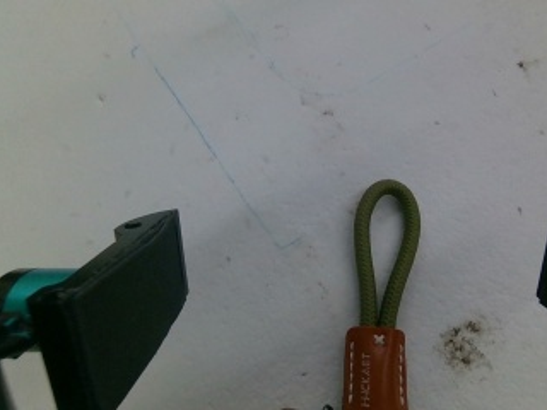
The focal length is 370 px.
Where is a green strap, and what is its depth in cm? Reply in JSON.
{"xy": [388, 187], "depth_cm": 17.0}
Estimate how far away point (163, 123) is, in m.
0.191
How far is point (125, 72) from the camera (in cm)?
20.2
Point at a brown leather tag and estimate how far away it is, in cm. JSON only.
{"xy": [376, 380], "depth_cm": 13.7}
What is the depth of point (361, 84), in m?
0.201
